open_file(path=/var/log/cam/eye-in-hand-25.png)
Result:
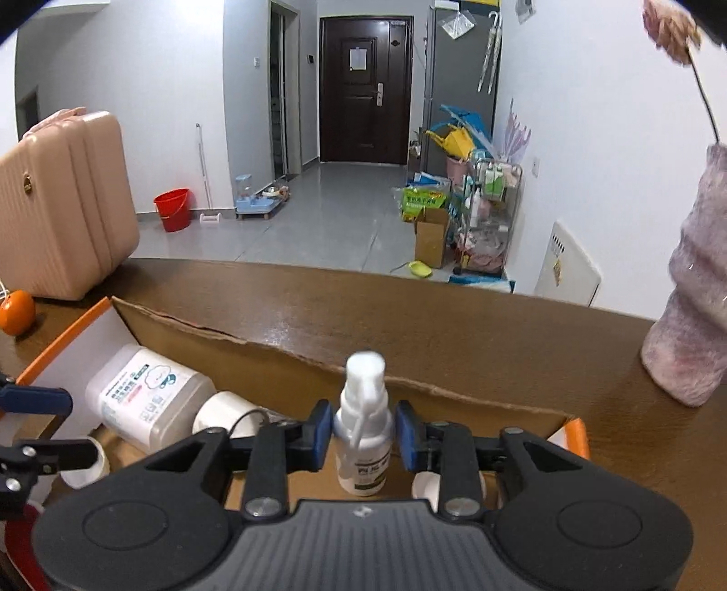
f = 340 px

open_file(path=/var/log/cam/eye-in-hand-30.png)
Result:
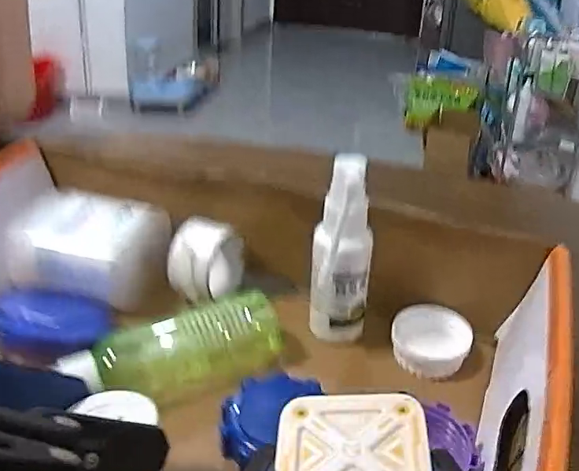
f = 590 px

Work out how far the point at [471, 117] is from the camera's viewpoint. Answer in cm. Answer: approximately 216.5 cm
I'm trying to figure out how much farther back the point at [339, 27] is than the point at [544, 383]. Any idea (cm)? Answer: approximately 433.2 cm
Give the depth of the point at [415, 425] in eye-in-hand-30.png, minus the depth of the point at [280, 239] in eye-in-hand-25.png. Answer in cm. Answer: -209.0 cm
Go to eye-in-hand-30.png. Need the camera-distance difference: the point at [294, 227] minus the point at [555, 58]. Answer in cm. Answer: approximately -131.3 cm
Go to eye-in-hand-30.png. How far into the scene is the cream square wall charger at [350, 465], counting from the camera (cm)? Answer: approximately 12.1 cm
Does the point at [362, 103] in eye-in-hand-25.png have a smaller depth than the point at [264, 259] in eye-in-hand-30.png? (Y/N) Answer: N
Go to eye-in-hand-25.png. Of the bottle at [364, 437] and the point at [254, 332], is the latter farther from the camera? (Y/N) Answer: Y
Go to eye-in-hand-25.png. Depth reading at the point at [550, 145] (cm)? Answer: approximately 109.4 cm
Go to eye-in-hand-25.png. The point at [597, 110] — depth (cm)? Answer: approximately 68.6 cm
